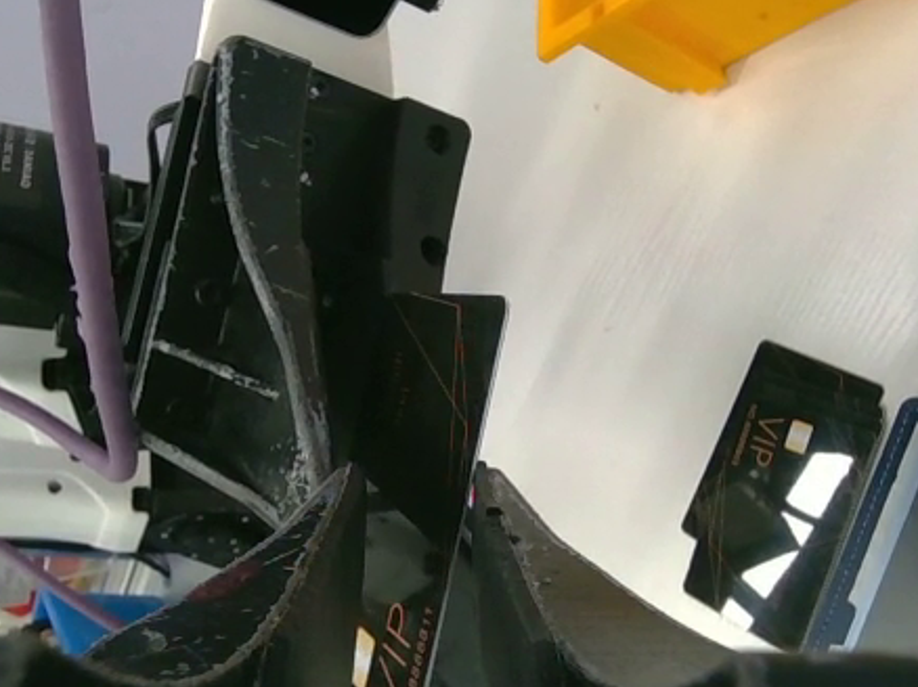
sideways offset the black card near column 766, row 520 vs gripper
Right: 12.7 cm.
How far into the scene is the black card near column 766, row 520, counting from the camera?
30.7 cm.
